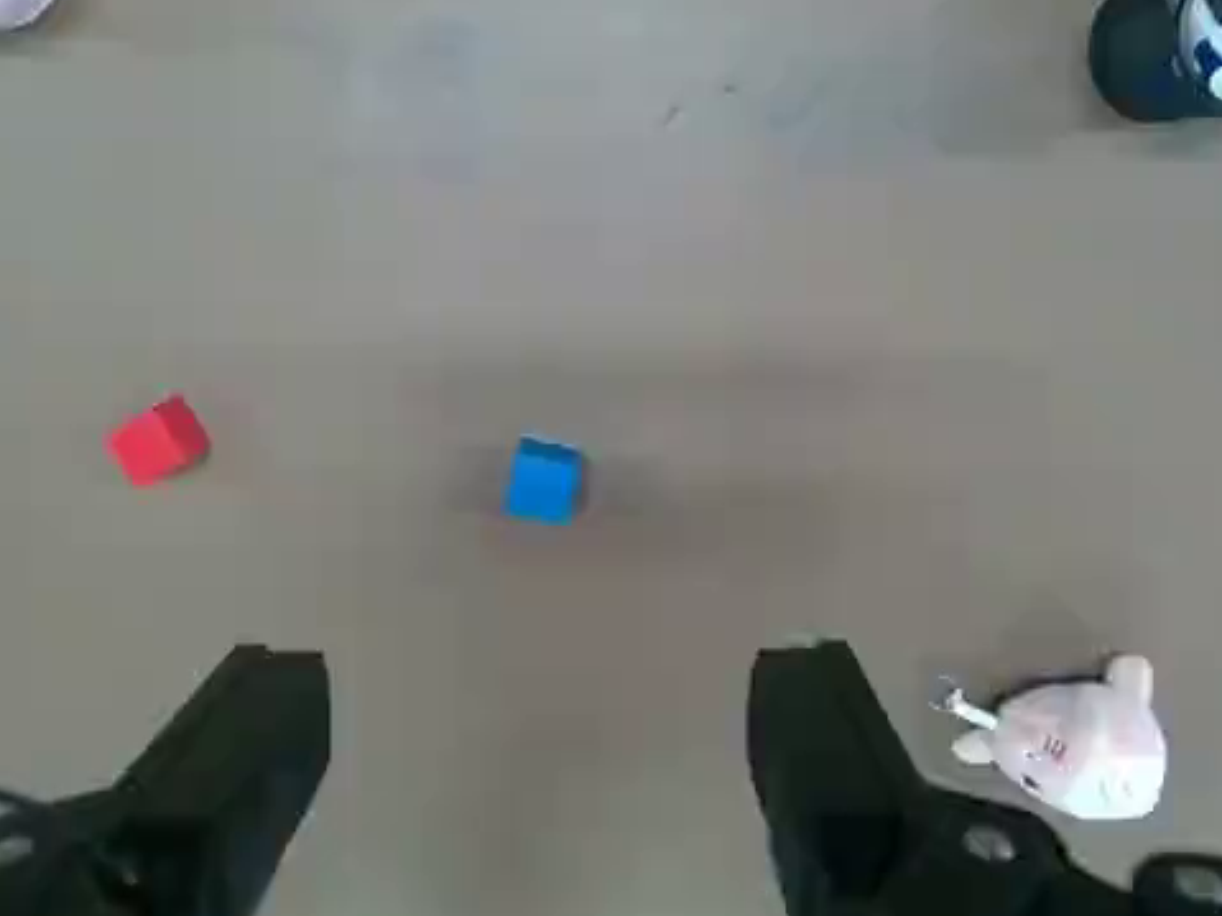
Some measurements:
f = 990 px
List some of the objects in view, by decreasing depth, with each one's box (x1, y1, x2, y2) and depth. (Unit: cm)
- white plush keychain: [934, 656, 1166, 819]; 54.8 cm
- blue cube: [503, 436, 584, 523]; 54.1 cm
- red cube: [110, 395, 209, 485]; 53.3 cm

